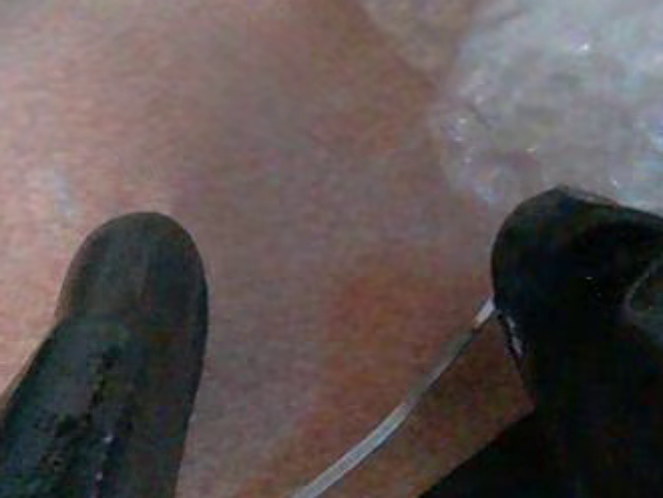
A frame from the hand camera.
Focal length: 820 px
depth from camera for the spot at <629, 27>
Answer in a sentence. -> That's 112 millimetres.
How much greater is the camera distance to the spot at <414, 191> than to the spot at <543, 7>? Tell me briefly. -> 23 millimetres.
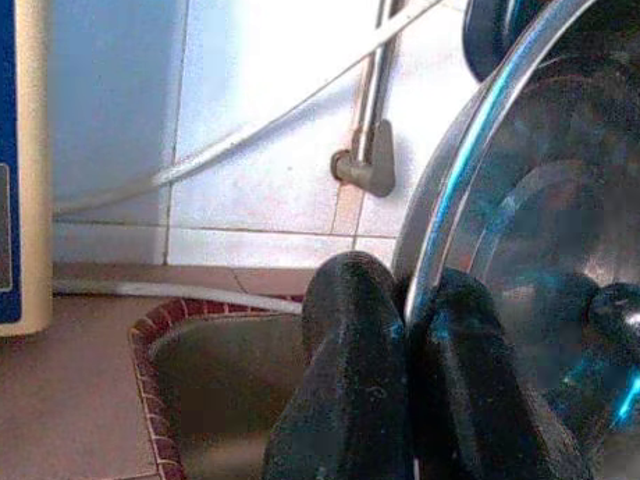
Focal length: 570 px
depth from camera for the spot at <369, 302>
Answer in a sentence. -> That's 79 millimetres.
How much greater is the camera distance to the spot at <398, 70> than to the spot at <16, 120>? Tell me briefly. -> 274 millimetres.
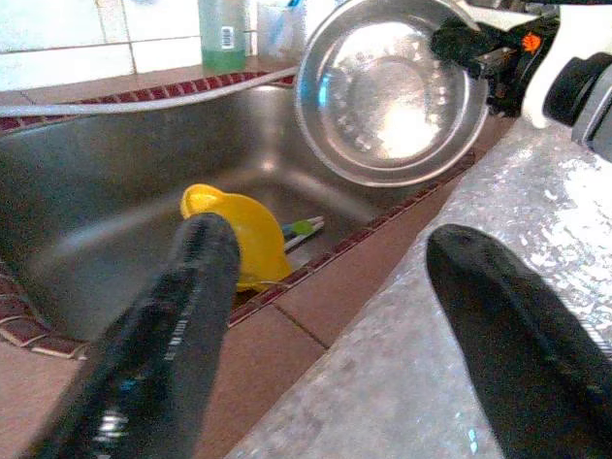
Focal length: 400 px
depth from camera for the spot at <58, 263>
Answer in a sentence. -> That's 396 millimetres.
How much greater is the camera distance to the spot at <97, 14> than to the spot at <264, 309>? Tell me briefly. -> 247 millimetres.
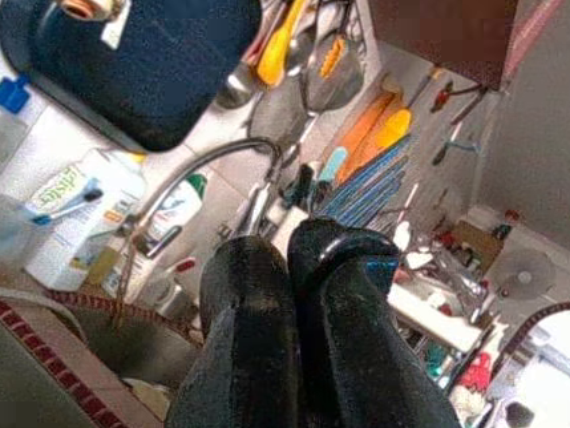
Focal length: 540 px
depth from camera for the spot at <206, 205>
Answer in a sentence. -> That's 1005 millimetres.
